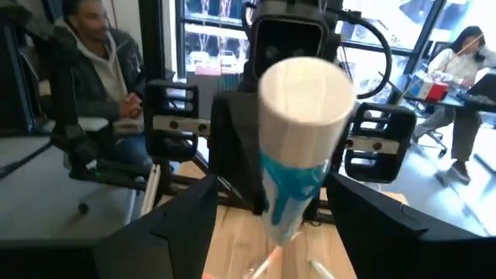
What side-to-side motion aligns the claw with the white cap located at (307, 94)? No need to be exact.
right by 2 mm

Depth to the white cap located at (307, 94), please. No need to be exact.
about 58 mm

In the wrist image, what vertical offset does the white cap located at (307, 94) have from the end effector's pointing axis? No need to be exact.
up by 45 mm

